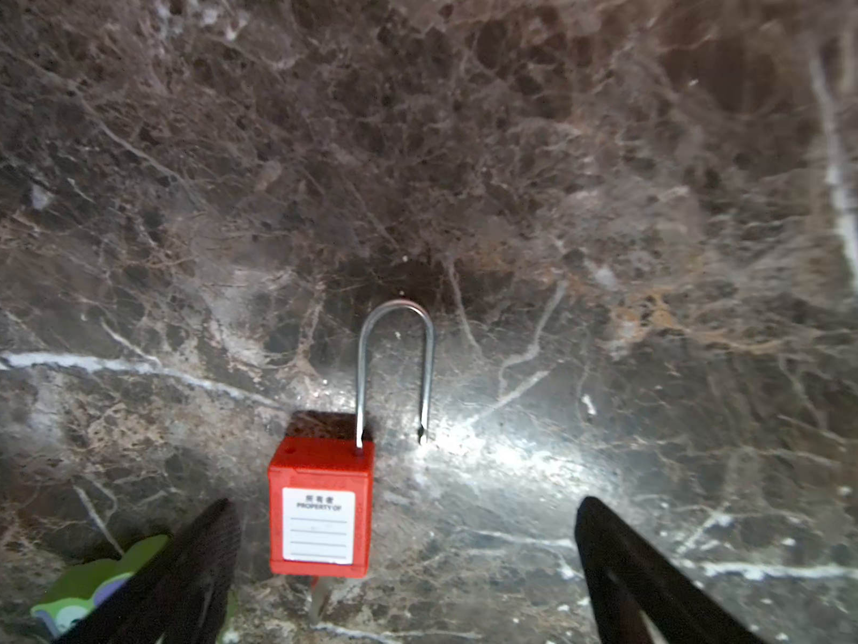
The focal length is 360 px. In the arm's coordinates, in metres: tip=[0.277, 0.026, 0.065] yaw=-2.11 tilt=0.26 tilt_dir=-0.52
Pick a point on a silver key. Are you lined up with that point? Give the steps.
Silver key: pixel (318, 599)
Spot straight below the gripper: (400, 412)
Offset right in the image ≈ -0.040 m
Offset up in the image ≈ -0.091 m
Image right, in the arm's axes = (cos(yaw), sin(yaw)) = (cos(-2.11), sin(-2.11)) = (-0.513, -0.858)
Image up, in the arm's axes = (-sin(yaw), cos(yaw)) = (0.858, -0.513)
Move = offset right × image right + offset up × image up = -0.040 × (-0.513, -0.858) + (-0.091) × (0.858, -0.513) = (-0.058, 0.081) m
Target = tip + move = (0.277, 0.026) + (-0.058, 0.081) = (0.219, 0.107) m
Distance to move = √((-0.058)² + 0.081²) = 0.100 m
Lined up (within 0.02 m)? 0.100 ≥ 0.02, so no
